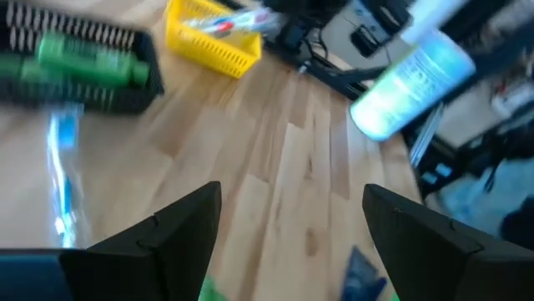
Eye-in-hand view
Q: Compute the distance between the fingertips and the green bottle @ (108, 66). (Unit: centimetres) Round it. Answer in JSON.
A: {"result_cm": 28}
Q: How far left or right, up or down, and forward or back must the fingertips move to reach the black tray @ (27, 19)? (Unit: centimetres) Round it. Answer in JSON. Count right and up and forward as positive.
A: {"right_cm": -26, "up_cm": 9, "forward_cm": 21}
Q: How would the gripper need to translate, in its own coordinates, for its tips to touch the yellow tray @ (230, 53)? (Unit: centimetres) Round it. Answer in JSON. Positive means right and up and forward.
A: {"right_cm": -7, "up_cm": 6, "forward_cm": 35}
